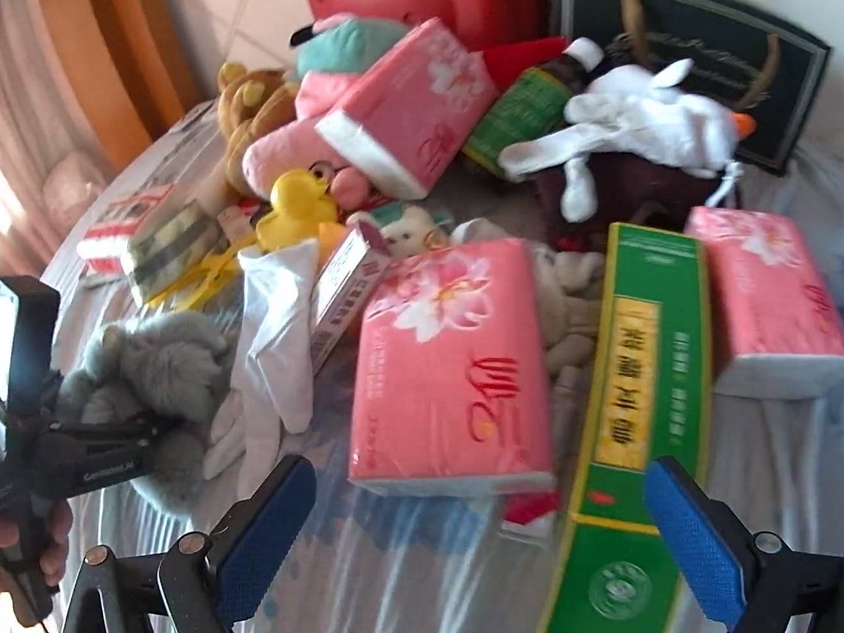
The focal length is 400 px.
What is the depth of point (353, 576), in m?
0.17
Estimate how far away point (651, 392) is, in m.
0.16
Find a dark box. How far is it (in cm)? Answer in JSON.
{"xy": [694, 51], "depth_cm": 25.3}
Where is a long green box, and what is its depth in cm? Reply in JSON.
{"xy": [643, 411], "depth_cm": 15.2}
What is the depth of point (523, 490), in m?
0.16
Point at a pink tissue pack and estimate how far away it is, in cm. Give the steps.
Location: (450, 366)
Endpoints: (355, 374), (545, 364)
Apparent size = sqrt((545 - 355)^2 + (374 - 364)^2) = 190 px
True size ≈ 8.3 cm
Depth = focal length * true size / apparent size = 400 * 8.3 / 190 = 17.5 cm
